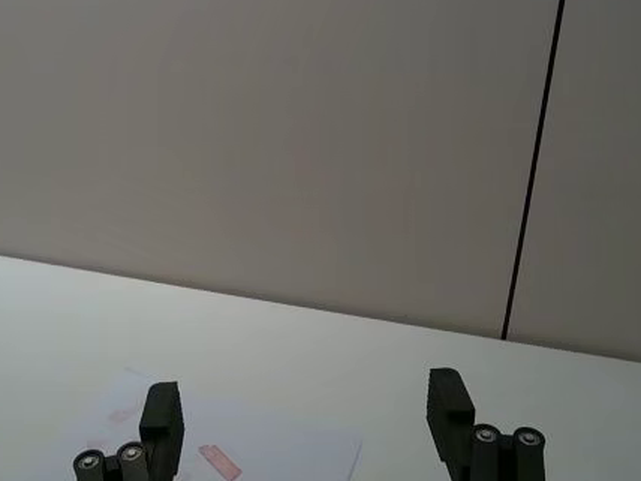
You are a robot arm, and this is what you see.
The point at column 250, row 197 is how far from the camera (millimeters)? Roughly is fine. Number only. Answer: 599
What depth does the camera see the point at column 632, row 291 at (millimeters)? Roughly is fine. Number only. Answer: 550
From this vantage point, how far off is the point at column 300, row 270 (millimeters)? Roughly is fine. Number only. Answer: 621
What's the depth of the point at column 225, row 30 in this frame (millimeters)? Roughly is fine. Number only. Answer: 528
